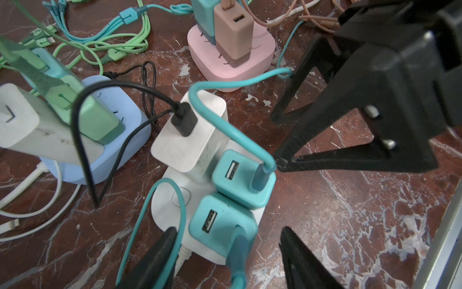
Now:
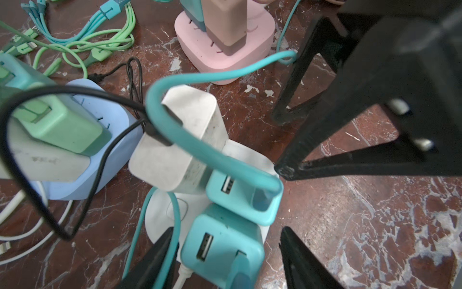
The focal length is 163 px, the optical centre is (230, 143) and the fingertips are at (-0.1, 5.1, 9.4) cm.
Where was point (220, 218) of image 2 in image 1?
[222, 199]
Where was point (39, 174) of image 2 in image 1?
[63, 155]
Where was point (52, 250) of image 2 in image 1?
[57, 231]
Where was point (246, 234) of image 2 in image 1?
[243, 213]
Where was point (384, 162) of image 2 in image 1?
[360, 158]
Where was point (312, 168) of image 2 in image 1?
[303, 161]
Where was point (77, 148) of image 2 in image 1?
[96, 135]
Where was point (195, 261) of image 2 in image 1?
[201, 233]
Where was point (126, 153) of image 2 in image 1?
[135, 145]
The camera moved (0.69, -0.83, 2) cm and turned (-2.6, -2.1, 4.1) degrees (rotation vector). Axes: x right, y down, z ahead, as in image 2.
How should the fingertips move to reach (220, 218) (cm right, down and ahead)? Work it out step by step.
In image 1: (222, 199)
Lens distortion: small
Corrected for the turn = (222, 199) rotated by (2.6, 2.1, -4.1) degrees = (232, 191)
Shift in y = 191 - 218 = -27 px
Pixels from centre = 191 - 143 = 48 px
Depth = (focal length * move down - pixels from centre * move ahead) / shift = (163 * (-0.83) - 48 * 2) / (-27) = (-135.29 - 96) / (-27) = -231.29 / (-27) = 8.6 cm
Right of the camera ≈ -0.5 cm
Down from the camera ≈ 3.7 cm
From the fingertips = (right, down, depth) - fingertips = (-0.5, 3.7, 8.6) - (-0.1, 5.1, 9.4) = (-0.4, -1.4, -0.8) cm
Would the fingertips close on that exact spot? maybe
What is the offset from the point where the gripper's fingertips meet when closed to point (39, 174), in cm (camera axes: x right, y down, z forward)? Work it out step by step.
In image 1: (63, 155)
Lens distortion: small
Corrected for the turn = (63, 155) rotated by (2.6, 2.1, -4.1) degrees = (76, 159)
Shift in x = 76 - 39 = 37 px
Pixels from centre = 76 - 230 = -154 px
Depth = (focal length * move right - pixels from centre * move ahead) / shift = (163 * 0.69 - (-154) * 2) / 37 = (112.47 - (-308)) / 37 = 420.47 / 37 = 11.4 cm
Right of the camera ≈ -13.5 cm
Down from the camera ≈ 2.0 cm
From the fingertips = (right, down, depth) - fingertips = (-13.5, 2.0, 11.4) - (-0.1, 5.1, 9.4) = (-13.4, -3.1, 2.0) cm
Would the fingertips close on that exact spot? no
